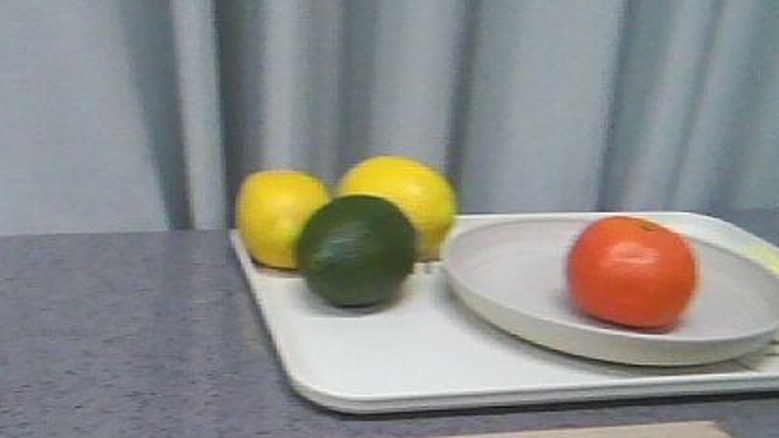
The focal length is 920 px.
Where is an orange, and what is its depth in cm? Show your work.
Location: (631, 269)
Endpoints: (570, 251), (693, 292)
Size in pixels = sqrt((693 - 570)^2 + (292 - 251)^2) = 130 px
True size: about 6.9 cm
Depth = focal length * true size / size in pixels = 920 * 6.9 / 130 = 48.8 cm
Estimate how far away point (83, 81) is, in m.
0.628
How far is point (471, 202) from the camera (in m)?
0.774
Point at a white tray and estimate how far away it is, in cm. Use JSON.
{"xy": [422, 354], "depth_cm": 50.5}
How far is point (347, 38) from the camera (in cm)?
69.9
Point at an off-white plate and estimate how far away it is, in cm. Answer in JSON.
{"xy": [505, 269], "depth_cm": 62.4}
